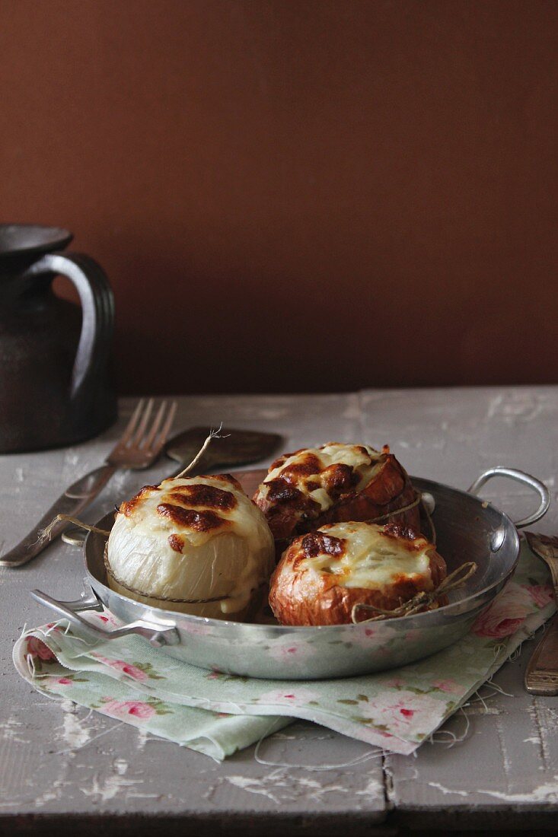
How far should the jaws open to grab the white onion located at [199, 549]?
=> 81 mm
